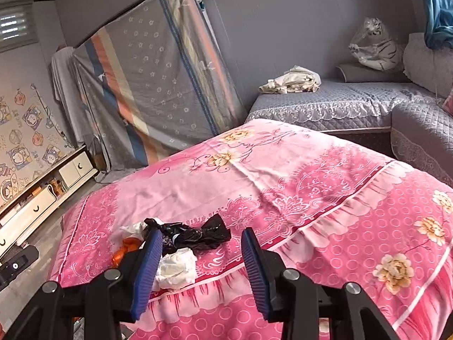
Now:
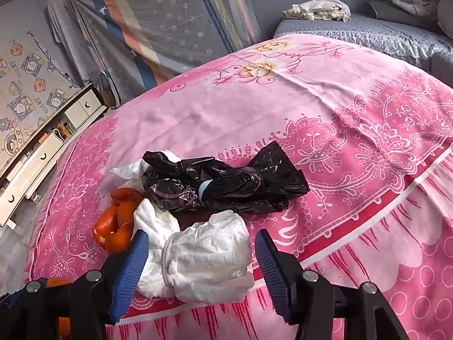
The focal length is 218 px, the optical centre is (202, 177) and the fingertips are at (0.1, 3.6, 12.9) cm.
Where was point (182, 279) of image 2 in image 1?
[162, 277]
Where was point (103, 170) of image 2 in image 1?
[111, 227]
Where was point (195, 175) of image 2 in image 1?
[171, 231]
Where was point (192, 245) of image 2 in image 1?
[167, 260]
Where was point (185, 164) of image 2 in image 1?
[166, 225]
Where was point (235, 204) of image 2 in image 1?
[189, 244]
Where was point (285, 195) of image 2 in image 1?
[213, 240]
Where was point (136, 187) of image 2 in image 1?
[138, 237]
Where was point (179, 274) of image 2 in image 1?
[161, 275]
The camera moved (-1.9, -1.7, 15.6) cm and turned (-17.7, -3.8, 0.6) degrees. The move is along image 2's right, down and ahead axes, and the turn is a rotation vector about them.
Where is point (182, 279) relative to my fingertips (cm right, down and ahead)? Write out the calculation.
In image 1: (162, 277)
Lens distortion: too large to triangulate
Depth by eye ≈ 11.5 cm
Right of the camera ≈ -1.1 cm
Down from the camera ≈ 5.9 cm
From the fingertips = (right, down, depth) − fingertips = (-1.1, 5.9, 11.5) − (0.1, 3.6, 12.9) = (-1.2, 2.3, -1.4) cm
Is that point where the fingertips would close? maybe
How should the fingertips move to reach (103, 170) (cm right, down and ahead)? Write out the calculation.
In image 1: (111, 227)
Lens distortion: too large to triangulate
Depth by eye ≈ 29.5 cm
Right of the camera ≈ -14.4 cm
Down from the camera ≈ -1.0 cm
From the fingertips = (right, down, depth) − fingertips = (-14.4, -1.0, 29.5) − (0.1, 3.6, 12.9) = (-14.5, -4.6, 16.6) cm
Is that point where the fingertips would close? no
